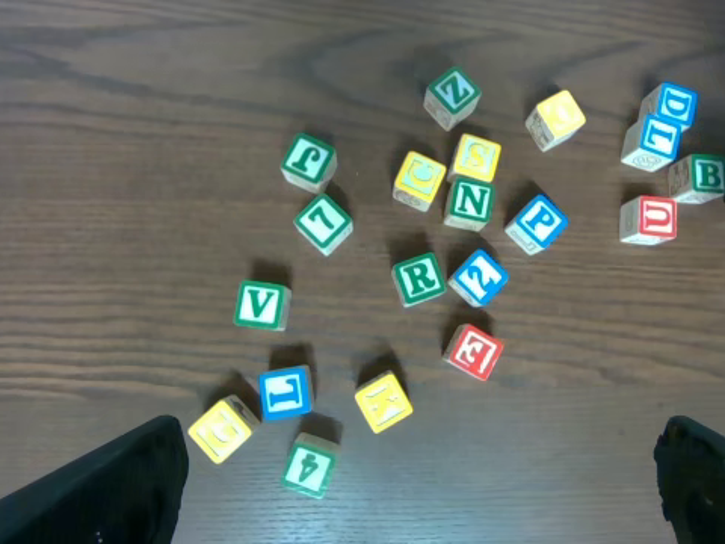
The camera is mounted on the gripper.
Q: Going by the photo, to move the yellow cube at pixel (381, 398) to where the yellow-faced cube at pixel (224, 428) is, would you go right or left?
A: left
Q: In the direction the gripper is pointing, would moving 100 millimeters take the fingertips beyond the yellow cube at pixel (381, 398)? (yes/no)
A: no
